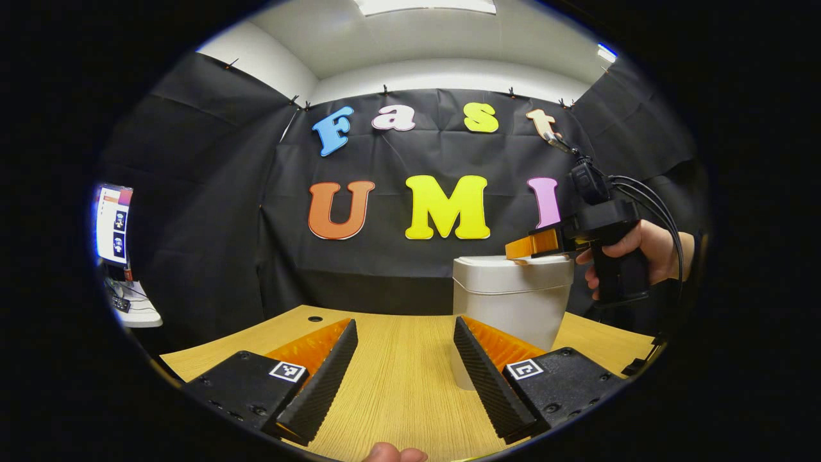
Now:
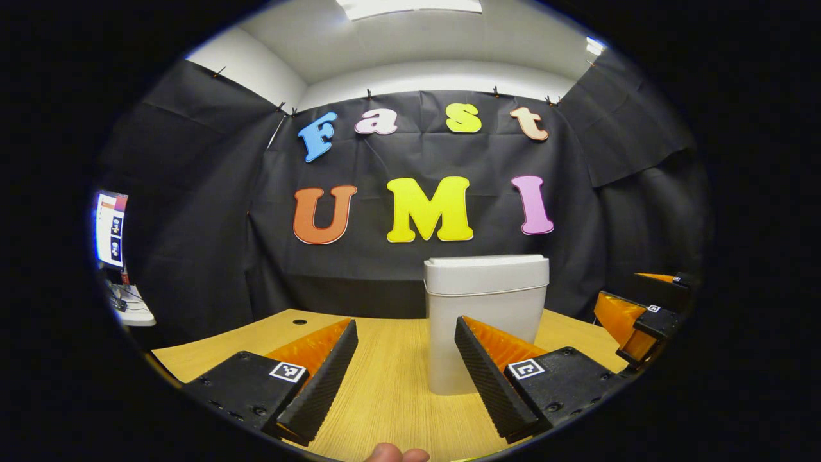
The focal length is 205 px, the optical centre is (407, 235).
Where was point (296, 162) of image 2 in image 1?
[311, 156]
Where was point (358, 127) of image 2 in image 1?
[375, 122]
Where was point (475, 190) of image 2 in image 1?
[492, 189]
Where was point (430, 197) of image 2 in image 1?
[448, 195]
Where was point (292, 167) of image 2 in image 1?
[306, 161]
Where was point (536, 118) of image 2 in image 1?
[551, 120]
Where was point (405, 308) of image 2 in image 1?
[422, 305]
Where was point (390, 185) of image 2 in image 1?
[409, 181]
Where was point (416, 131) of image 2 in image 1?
[434, 129]
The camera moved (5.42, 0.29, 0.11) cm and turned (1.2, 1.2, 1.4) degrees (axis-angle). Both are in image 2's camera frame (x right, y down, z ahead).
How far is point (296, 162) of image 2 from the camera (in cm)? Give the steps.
In image 1: (311, 156)
Lens distortion: too large to triangulate
Estimated depth ≈ 85.9 cm
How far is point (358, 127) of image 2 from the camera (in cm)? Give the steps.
In image 1: (375, 122)
Lens distortion: too large to triangulate
Estimated depth ≈ 87.5 cm
